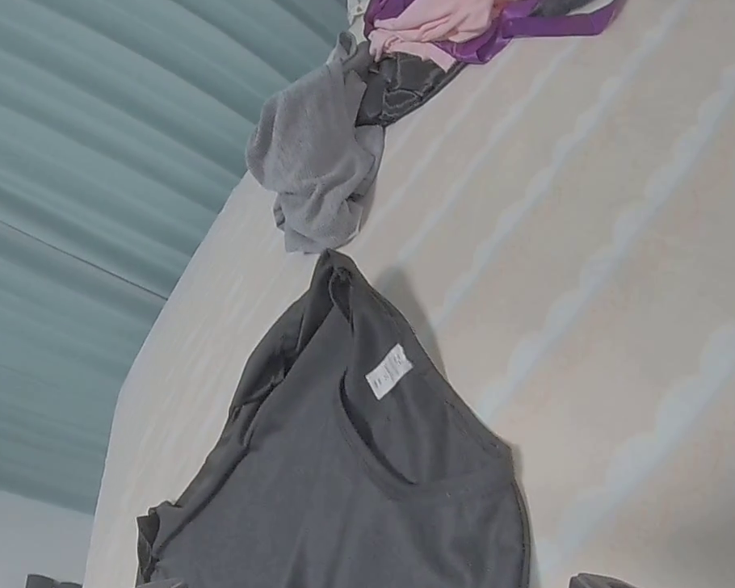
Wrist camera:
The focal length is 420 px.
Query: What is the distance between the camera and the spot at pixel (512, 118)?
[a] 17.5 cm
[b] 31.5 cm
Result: b
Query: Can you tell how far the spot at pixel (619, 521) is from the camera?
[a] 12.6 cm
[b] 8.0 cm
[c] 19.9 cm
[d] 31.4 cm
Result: a
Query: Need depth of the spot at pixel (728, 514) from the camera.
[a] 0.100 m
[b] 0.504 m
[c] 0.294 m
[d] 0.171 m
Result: a
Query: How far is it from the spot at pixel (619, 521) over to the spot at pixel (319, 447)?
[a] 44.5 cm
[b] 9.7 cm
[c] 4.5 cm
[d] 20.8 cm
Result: d
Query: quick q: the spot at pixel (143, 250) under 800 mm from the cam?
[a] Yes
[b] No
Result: b
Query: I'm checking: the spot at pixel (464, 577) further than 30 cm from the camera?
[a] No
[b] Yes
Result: a
